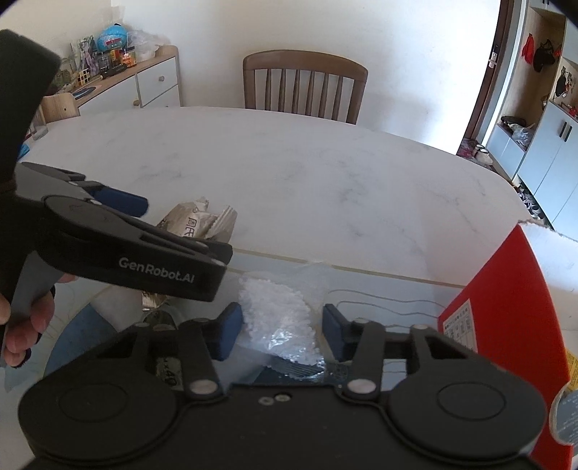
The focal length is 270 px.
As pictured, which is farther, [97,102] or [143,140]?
[97,102]

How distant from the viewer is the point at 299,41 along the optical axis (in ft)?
2.627

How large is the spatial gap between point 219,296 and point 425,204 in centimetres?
24.9

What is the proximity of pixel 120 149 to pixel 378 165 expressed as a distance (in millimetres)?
378

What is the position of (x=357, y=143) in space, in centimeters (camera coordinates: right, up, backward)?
(10.9, 15.2, -36.5)

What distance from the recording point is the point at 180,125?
0.383 m

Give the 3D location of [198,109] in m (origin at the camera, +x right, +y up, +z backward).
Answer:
(-0.152, 0.249, -0.427)

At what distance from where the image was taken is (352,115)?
910 millimetres

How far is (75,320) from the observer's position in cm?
16.8

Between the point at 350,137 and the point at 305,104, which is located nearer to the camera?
the point at 350,137

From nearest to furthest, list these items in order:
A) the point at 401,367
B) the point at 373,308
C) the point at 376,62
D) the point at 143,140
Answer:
the point at 401,367 → the point at 373,308 → the point at 143,140 → the point at 376,62

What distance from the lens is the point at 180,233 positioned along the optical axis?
175 mm

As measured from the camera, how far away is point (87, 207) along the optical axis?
0.095 metres

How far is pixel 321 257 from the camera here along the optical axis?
0.226 meters

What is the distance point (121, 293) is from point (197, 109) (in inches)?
14.85

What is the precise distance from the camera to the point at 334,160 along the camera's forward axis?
12.88 inches

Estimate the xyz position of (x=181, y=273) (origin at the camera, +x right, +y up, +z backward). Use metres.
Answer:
(-0.043, -0.011, -0.109)

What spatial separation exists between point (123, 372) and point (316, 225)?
214 millimetres

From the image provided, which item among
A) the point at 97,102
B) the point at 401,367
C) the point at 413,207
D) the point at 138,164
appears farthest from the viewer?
the point at 97,102

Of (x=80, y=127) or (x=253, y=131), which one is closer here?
(x=253, y=131)

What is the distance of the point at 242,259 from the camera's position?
0.721ft

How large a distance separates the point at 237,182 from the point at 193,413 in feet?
0.866

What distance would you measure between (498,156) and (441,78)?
1894 millimetres
